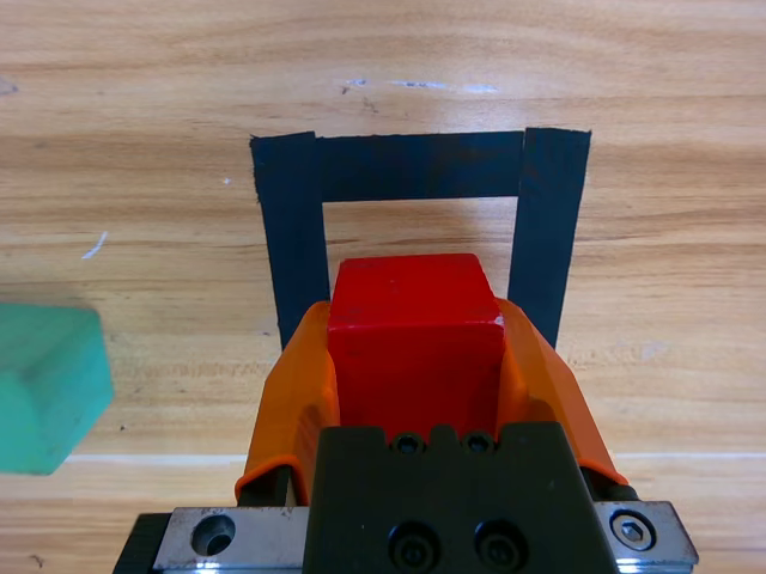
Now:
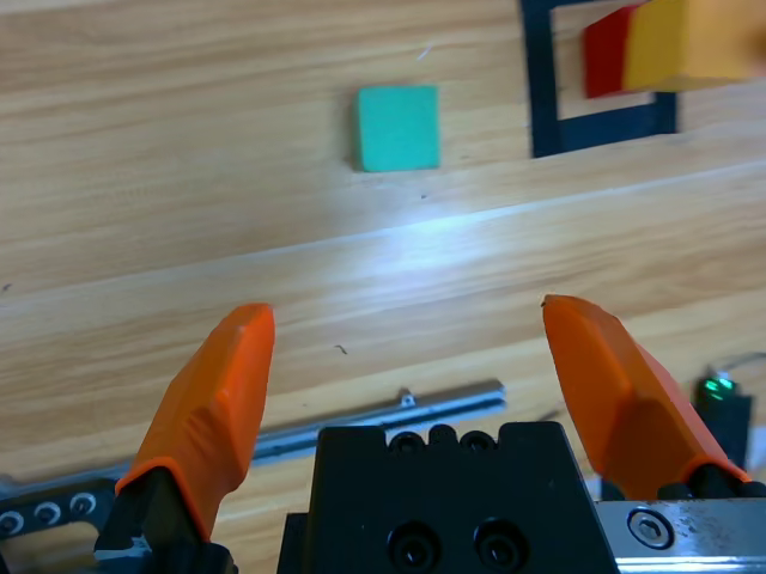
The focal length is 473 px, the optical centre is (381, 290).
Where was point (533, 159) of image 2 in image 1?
hidden
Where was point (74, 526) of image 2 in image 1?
out of view
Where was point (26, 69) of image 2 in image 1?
out of view
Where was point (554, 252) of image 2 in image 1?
hidden
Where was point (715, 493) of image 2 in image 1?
on the gripper
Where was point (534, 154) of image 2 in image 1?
hidden
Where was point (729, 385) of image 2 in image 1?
out of view
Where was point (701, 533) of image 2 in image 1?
on the gripper
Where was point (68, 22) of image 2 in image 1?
out of view
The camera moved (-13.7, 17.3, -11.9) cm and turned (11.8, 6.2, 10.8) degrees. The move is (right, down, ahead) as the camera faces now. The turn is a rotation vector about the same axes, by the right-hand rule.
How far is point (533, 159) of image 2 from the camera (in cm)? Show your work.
Match in image 1: hidden, so can't triangulate
Depth by eye ≈ 29.0 cm
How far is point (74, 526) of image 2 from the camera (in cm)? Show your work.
Match in image 1: out of view, so can't triangulate
Depth by eye ≈ 29.8 cm
